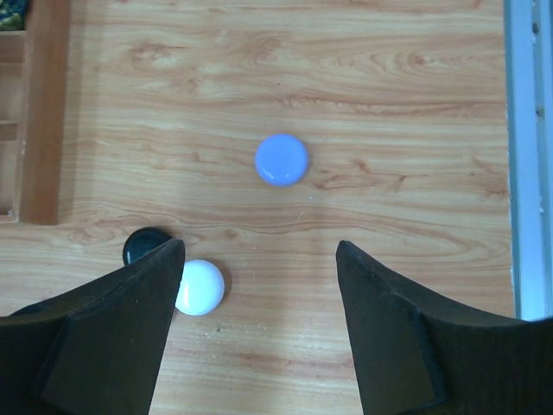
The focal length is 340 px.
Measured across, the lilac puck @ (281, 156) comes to 49 mm.
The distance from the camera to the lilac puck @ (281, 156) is 308 mm.
